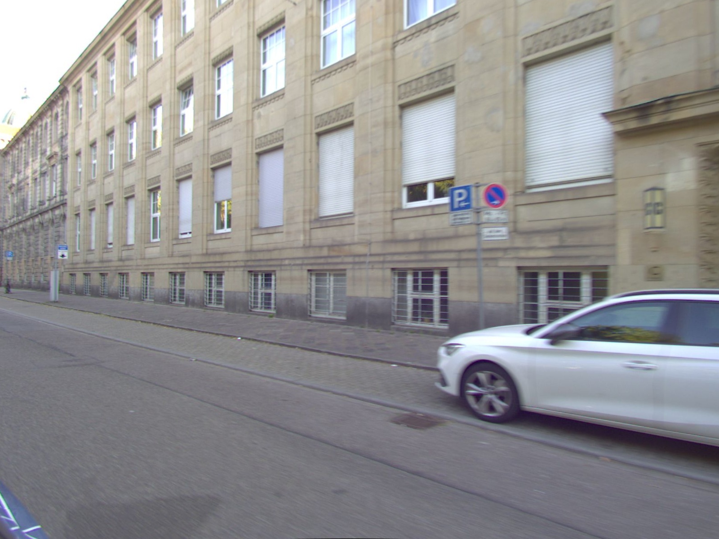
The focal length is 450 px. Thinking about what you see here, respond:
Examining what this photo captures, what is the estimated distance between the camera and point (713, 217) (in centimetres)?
715

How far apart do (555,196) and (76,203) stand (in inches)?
1310

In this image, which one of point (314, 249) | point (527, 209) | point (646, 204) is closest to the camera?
point (646, 204)

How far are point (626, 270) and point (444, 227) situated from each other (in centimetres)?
394

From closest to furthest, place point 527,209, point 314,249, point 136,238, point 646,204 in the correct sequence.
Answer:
point 646,204 → point 527,209 → point 314,249 → point 136,238

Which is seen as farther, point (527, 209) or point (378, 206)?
point (378, 206)

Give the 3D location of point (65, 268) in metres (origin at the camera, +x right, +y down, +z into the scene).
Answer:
(-21.52, -0.06, 32.40)

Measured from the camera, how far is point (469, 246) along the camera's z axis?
9.94 metres

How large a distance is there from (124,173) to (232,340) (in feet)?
61.9

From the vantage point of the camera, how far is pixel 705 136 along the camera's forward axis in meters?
7.05

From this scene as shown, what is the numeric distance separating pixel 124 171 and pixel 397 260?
67.2 feet

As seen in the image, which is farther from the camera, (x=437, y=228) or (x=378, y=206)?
(x=378, y=206)

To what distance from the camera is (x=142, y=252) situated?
22.9m

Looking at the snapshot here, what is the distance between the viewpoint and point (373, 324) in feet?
38.3

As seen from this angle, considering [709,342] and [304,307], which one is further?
[304,307]

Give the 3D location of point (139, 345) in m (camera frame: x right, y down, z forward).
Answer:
(-5.12, 1.72, 10.34)

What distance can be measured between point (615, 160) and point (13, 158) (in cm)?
6065

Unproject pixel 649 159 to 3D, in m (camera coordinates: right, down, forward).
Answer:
(4.83, -1.78, 7.56)

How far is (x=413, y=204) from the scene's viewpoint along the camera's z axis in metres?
11.5

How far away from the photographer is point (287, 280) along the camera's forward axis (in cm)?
1424

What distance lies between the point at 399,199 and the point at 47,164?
38449 millimetres

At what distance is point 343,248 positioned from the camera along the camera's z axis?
12.7 m

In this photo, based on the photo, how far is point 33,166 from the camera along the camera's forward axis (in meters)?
42.1
